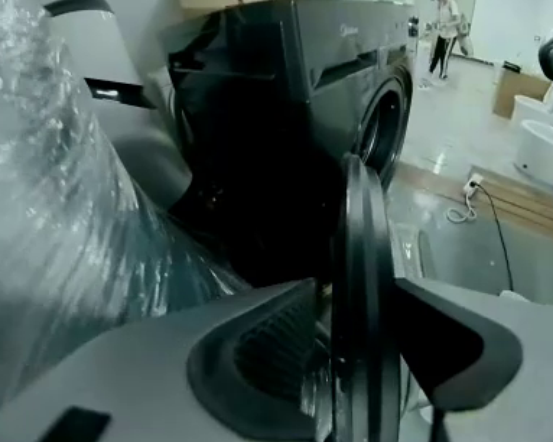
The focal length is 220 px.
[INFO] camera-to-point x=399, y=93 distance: 48 cm
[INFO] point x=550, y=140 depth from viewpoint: 69 cm
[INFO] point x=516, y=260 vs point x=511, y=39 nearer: point x=516, y=260
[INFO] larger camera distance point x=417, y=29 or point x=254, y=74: point x=417, y=29
